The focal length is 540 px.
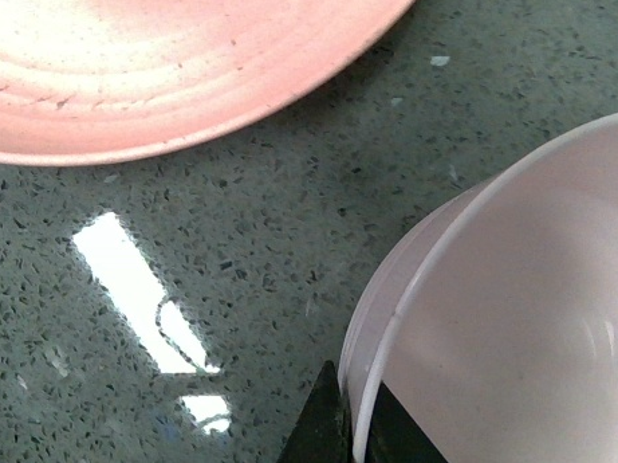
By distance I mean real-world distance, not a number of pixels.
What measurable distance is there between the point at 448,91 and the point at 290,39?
5.0 cm

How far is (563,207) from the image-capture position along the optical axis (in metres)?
0.130

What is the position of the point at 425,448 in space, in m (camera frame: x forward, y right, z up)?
(0.075, 0.017, -0.031)

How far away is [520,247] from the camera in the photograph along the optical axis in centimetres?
13.5

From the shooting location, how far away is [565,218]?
132 mm

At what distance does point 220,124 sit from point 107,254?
0.056 meters

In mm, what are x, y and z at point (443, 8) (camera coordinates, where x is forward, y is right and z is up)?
(167, 41, 68)

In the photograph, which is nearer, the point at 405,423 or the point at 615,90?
the point at 405,423

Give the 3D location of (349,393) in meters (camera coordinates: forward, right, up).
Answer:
(0.088, 0.007, -0.027)

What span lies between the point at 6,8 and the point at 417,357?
0.502 ft

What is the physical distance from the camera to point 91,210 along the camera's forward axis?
0.509 ft

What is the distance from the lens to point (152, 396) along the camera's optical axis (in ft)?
0.496

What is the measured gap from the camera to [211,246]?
157 mm

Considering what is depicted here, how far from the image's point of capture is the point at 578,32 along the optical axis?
0.557ft

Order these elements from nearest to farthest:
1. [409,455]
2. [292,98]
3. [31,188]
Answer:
1. [409,455]
2. [292,98]
3. [31,188]

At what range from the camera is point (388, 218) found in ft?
0.526

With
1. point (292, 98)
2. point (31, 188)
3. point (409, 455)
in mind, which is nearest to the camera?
point (409, 455)

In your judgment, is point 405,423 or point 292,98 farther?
point 292,98

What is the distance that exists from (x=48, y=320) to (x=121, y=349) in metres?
0.023

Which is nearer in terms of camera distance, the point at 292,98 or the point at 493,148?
the point at 292,98

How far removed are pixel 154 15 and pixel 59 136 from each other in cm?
4.7

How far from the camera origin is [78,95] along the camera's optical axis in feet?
0.499

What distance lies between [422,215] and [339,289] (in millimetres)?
33
